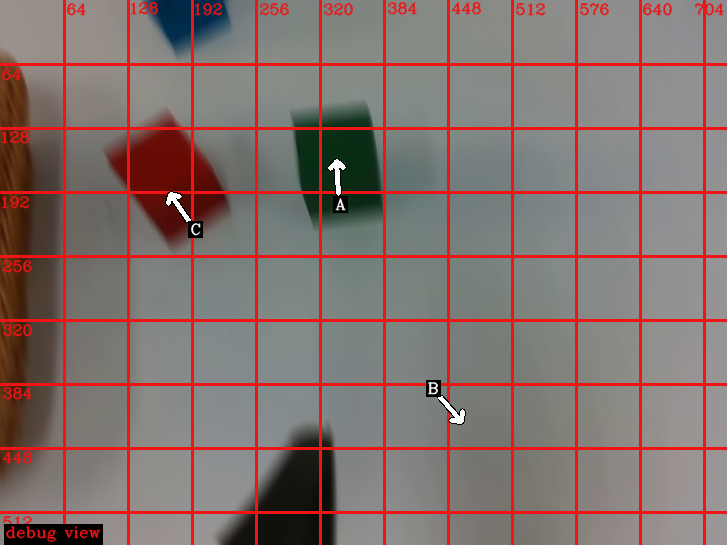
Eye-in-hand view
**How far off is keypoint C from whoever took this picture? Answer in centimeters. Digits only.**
42.3

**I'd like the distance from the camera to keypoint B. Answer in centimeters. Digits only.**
40.6

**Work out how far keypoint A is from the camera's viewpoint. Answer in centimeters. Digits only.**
41.7

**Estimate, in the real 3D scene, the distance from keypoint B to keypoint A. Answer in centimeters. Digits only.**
17.2

